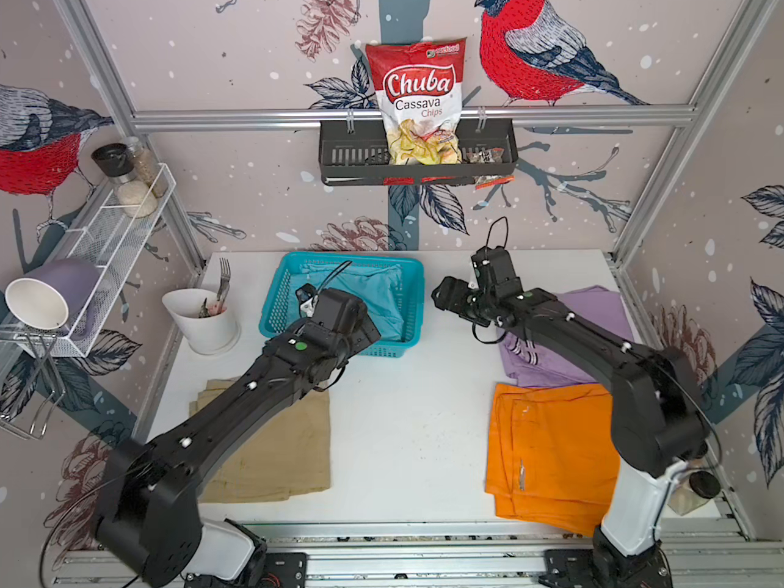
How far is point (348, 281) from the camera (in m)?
1.084
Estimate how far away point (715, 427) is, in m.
0.926
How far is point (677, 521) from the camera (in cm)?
81.9
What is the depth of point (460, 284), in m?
0.854
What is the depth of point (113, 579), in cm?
76.4
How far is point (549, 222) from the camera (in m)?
1.217
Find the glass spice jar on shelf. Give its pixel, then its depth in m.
(149, 166), 0.875 m
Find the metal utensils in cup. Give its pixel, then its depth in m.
(218, 306), 1.020 m
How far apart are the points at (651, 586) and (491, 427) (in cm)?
35.3
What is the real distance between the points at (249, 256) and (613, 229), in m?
1.016
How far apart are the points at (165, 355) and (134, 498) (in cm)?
71.9
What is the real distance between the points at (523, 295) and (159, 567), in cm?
58.1
